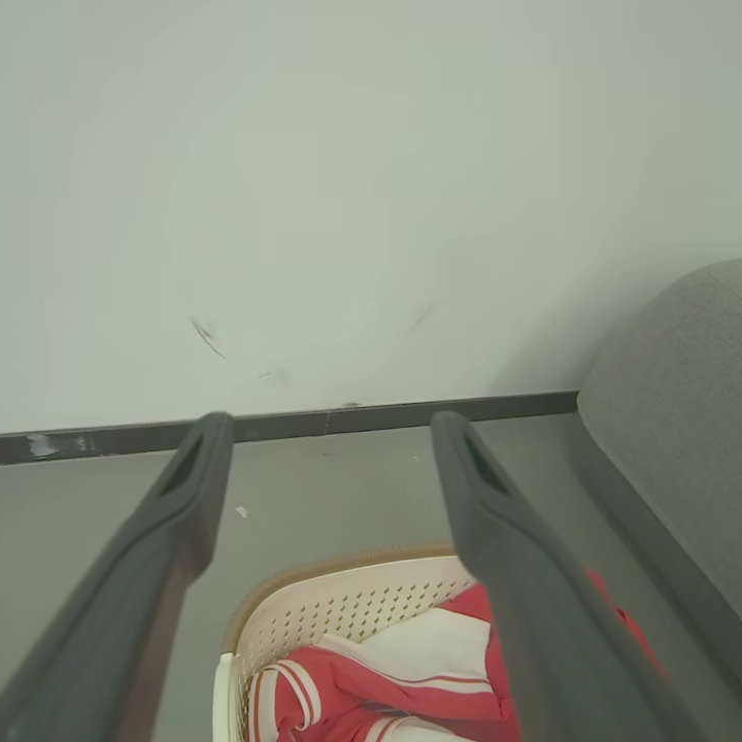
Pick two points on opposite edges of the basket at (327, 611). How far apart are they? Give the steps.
Real size ≈ 18.3 cm
Endpoints: (213, 690), (423, 546)
Size in pixels = √((423 − 213)² + (690 − 546)²) = 255 px
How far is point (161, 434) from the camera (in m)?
0.640
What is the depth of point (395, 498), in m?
0.640
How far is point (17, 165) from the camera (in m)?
0.413
